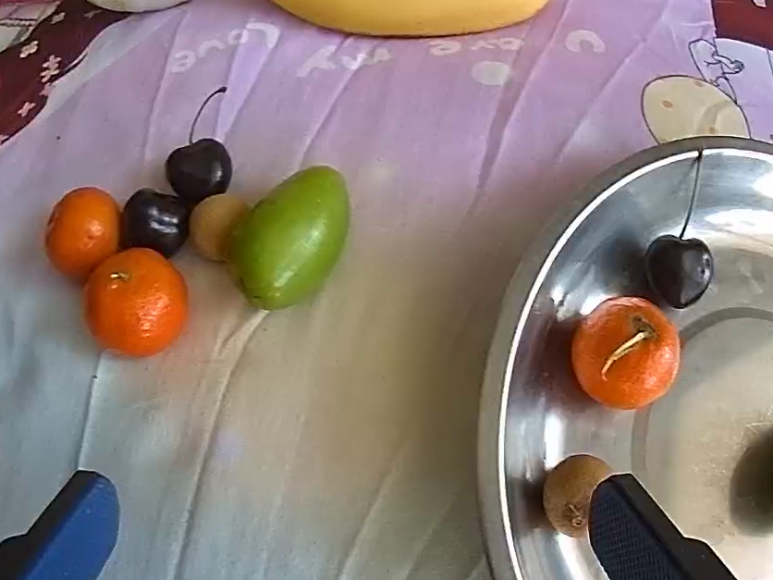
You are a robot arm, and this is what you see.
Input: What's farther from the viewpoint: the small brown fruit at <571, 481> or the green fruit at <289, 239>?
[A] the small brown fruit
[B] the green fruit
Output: B
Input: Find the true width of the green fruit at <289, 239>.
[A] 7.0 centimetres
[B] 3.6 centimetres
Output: B
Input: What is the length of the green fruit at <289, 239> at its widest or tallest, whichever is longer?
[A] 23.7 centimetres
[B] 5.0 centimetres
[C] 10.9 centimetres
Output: B
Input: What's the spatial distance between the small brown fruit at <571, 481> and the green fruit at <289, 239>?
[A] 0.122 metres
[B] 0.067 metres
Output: A
